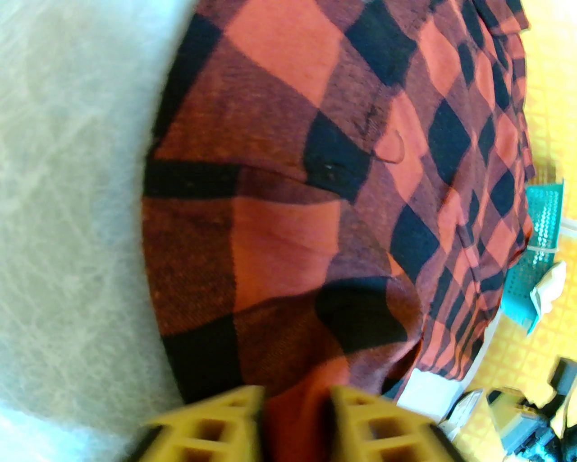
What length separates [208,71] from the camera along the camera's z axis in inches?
2.71

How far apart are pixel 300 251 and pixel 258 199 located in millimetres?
24

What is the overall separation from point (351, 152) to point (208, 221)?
0.204 ft

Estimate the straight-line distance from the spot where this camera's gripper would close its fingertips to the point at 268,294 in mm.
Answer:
29

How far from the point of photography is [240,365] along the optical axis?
9.1 centimetres

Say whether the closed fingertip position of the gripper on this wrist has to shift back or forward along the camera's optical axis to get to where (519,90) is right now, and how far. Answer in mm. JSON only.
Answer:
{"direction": "forward", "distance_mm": 178}

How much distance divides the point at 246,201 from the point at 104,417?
0.085 meters

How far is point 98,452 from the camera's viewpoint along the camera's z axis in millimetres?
68

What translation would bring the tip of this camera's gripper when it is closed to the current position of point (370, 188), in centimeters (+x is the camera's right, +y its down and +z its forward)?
(4.0, -6.7, 3.1)

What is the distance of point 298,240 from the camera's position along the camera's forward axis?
9.8 centimetres

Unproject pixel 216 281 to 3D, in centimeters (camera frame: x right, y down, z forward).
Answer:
(-2.0, 1.2, 8.4)

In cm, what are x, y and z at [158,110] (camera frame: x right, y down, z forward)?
(-3.2, -3.2, 6.5)

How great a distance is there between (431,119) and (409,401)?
285 millimetres

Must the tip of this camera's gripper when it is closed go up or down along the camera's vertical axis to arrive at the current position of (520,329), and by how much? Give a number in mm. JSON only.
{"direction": "down", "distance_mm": 210}

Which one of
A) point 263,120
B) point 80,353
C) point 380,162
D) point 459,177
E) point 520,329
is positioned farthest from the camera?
point 520,329

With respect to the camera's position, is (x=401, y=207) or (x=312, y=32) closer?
(x=312, y=32)

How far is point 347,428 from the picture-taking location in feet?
0.203

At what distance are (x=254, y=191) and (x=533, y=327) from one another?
2.030ft

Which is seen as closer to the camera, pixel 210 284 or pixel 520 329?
pixel 210 284

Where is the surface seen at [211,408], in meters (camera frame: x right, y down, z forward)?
(-0.021, 0.045, 0.069)

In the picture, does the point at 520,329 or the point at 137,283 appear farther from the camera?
the point at 520,329

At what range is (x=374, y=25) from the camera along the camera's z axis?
99mm

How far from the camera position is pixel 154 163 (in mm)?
67

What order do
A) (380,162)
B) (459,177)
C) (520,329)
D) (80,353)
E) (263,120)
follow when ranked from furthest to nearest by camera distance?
(520,329) > (459,177) > (380,162) > (263,120) > (80,353)

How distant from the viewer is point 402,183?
0.453ft

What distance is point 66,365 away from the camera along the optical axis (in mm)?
60

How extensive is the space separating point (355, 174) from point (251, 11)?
0.072 metres
